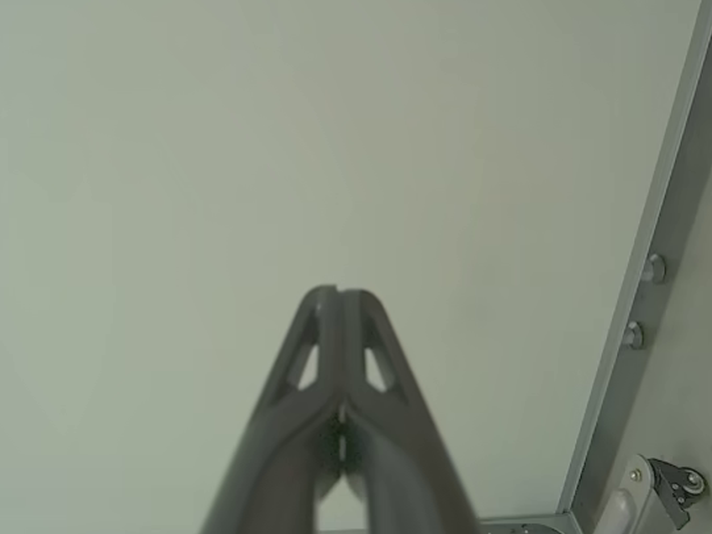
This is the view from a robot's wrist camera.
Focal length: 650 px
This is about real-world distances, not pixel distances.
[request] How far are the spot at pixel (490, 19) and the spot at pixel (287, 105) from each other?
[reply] Roughly 20.5 centimeters.
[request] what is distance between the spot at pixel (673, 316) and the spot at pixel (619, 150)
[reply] Roughly 24.4 centimeters.
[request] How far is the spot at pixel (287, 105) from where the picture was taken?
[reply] Roughly 62.0 centimeters.
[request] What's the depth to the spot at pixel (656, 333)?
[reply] Roughly 84.5 centimeters.
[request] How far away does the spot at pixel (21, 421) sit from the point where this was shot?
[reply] Roughly 74.9 centimeters.
